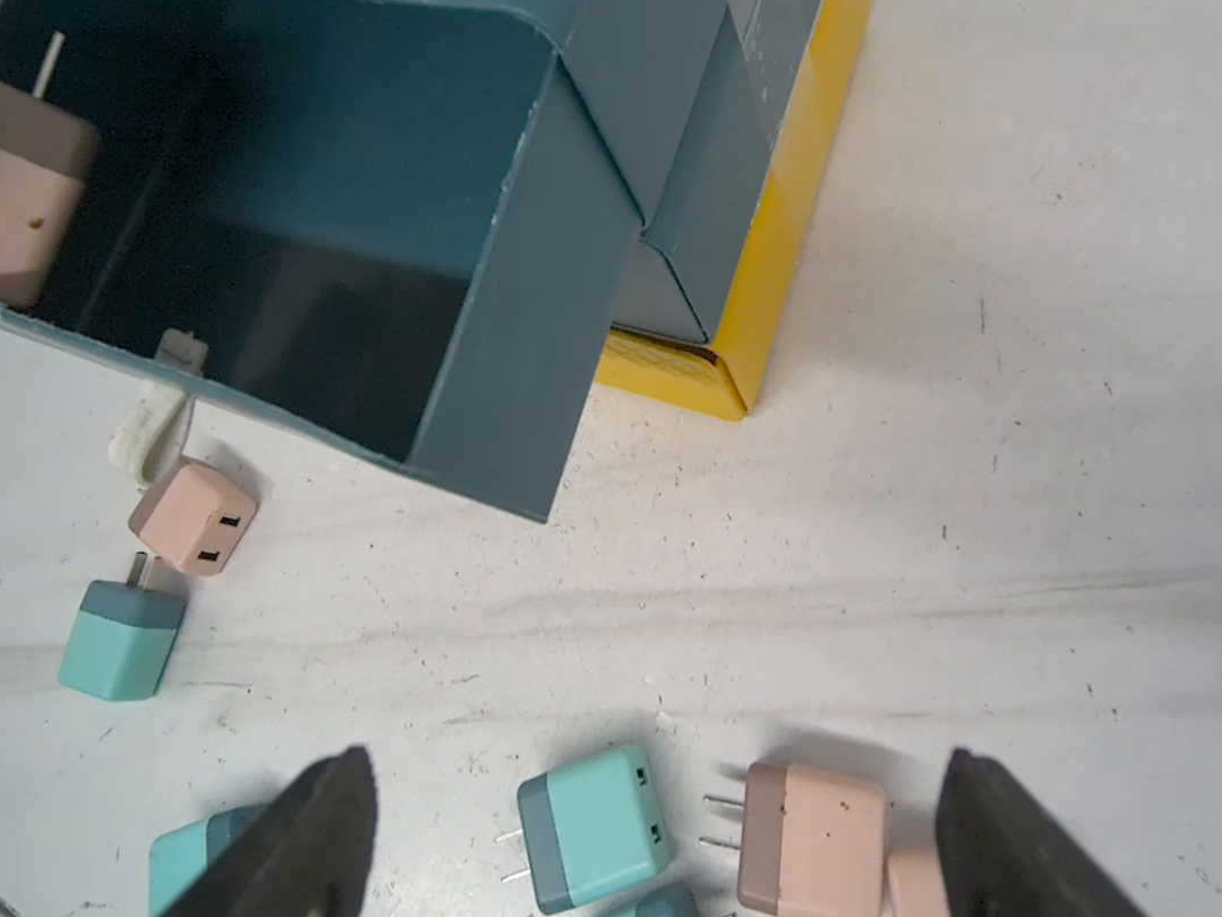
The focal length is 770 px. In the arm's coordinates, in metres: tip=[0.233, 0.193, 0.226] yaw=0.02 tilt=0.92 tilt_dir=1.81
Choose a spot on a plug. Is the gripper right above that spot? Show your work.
Plug: pixel (815, 815)
Where the gripper would land: (817, 760)
Offset right in the image ≈ 0.001 m
Offset up in the image ≈ -0.015 m
Image right, in the arm's axes = (cos(yaw), sin(yaw)) = (cos(0.02), sin(0.02)) = (1.000, 0.020)
Image up, in the arm's axes = (-sin(yaw), cos(yaw)) = (-0.020, 1.000)
Move = offset right * image right + offset up * image up = 0.001 * (1.000, 0.020) + (-0.015) * (-0.020, 1.000) = (0.001, -0.015) m
Goal = tip + move = (0.233, 0.193) + (0.001, -0.015) = (0.234, 0.178) m
Length of the move = sqrt(0.001^2 + (-0.015)^2) = 0.015 m
Lined up (within 0.02 m)? 0.015 < 0.02, so yes
